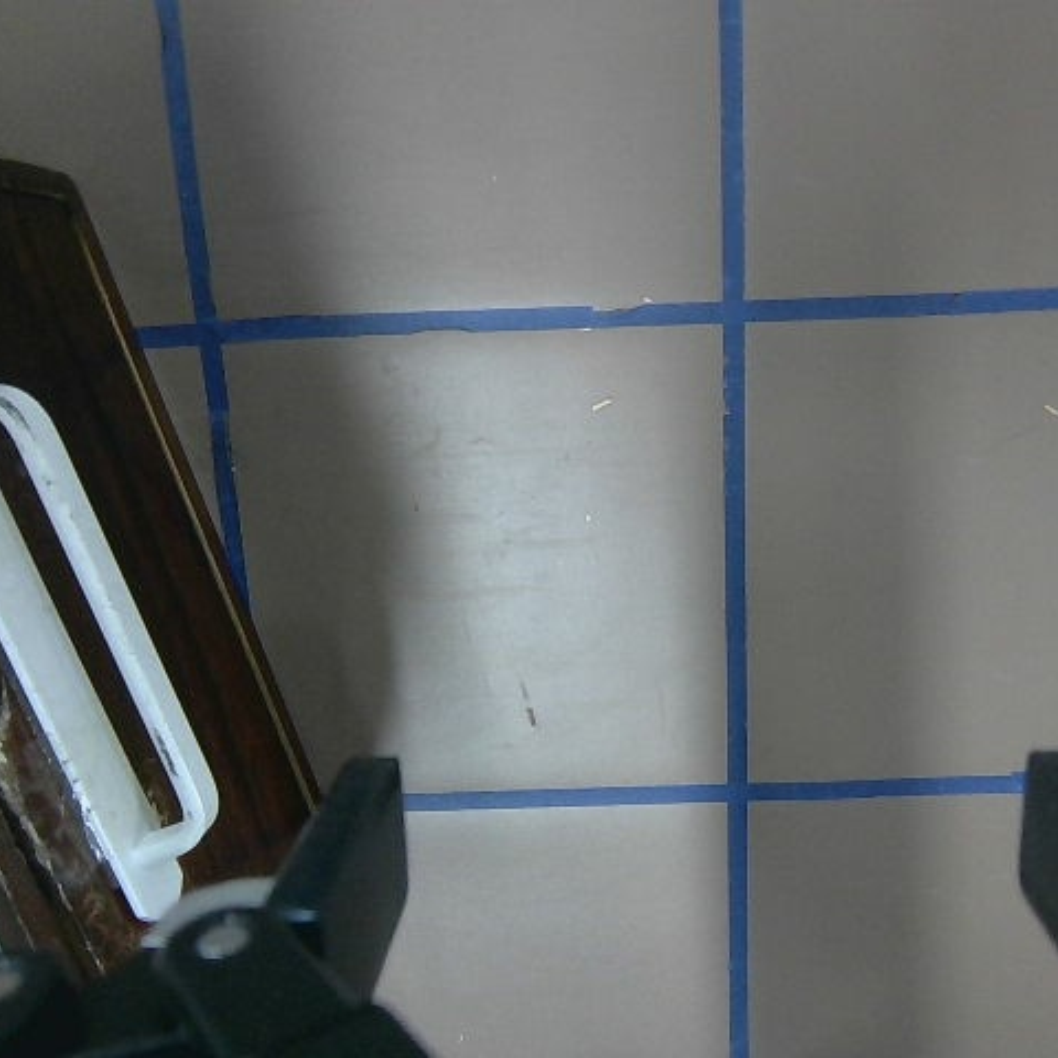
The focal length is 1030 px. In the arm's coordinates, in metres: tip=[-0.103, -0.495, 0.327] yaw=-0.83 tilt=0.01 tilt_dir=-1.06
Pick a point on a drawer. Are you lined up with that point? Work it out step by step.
Drawer: at (45, 419)
Going straight down, the gripper lands at: (671, 465)
Error right in the picture ≈ -0.195 m
Error up in the picture ≈ 0.040 m
Picture right, in the arm's axes = (cos(yaw), sin(yaw)) = (cos(-0.83), sin(-0.83)) = (0.675, -0.738)
Picture up, in the arm's axes = (-sin(yaw), cos(yaw)) = (0.738, 0.675)
Move = error right × picture right + error up × picture up = -0.195 × (0.675, -0.738) + 0.040 × (0.738, 0.675) = (-0.102, 0.171) m
Goal = tip + move = (-0.103, -0.495) + (-0.102, 0.171) = (-0.205, -0.324) m
Length of the move = √((-0.102)² + 0.171²) = 0.199 m
Lined up (within 0.02 m)? 0.199 ≥ 0.02, so no
